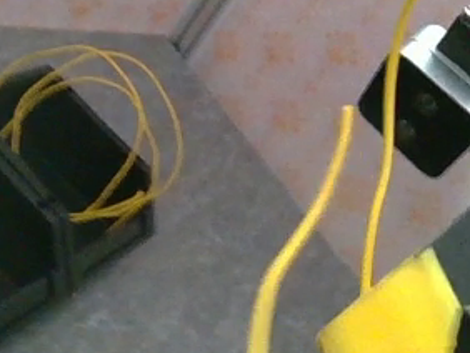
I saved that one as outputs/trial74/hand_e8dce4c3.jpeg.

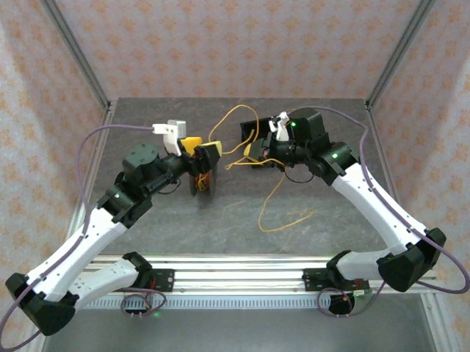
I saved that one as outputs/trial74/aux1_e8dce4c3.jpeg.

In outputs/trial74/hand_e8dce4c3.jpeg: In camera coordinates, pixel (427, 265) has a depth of 17.3 cm.
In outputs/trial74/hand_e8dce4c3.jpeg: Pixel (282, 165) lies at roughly 91.6 cm from the camera.
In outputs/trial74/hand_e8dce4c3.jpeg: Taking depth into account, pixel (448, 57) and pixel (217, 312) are 44.8 cm apart.
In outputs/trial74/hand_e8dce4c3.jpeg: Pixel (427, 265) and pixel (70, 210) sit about 46.5 cm from each other.
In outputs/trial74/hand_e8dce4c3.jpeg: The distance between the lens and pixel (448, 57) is 22.1 cm.
